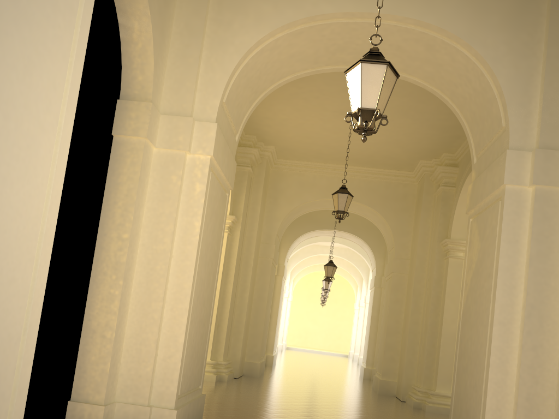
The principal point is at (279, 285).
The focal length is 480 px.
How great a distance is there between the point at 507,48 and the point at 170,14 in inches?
165

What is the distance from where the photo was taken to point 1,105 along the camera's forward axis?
2235 millimetres

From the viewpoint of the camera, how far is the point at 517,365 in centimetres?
546

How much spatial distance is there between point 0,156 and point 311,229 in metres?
17.0

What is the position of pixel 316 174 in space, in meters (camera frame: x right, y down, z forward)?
(1.12, -3.40, 14.59)

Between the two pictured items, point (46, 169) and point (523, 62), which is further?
point (523, 62)

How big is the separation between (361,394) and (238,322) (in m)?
3.97

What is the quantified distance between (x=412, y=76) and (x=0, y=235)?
6.61m

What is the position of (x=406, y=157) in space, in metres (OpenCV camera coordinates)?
(3.50, -3.51, 13.13)

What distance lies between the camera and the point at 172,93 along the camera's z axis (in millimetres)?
6025

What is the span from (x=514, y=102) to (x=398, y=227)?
27.9ft

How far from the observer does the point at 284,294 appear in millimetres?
27947

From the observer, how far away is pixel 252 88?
694cm

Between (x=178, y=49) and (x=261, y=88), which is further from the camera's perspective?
(x=261, y=88)

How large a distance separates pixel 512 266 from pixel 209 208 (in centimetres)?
379

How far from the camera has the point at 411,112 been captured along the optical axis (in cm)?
1053

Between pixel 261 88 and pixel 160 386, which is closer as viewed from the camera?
pixel 160 386

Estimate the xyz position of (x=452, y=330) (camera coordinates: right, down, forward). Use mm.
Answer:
(4271, 1100, 11780)

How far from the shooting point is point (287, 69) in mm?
7113

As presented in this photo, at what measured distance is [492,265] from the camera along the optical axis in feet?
19.1

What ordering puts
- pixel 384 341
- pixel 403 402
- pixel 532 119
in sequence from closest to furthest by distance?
pixel 532 119 < pixel 403 402 < pixel 384 341

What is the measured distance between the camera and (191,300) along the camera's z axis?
19.4 feet

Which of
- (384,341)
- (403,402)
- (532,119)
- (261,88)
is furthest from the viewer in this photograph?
(384,341)
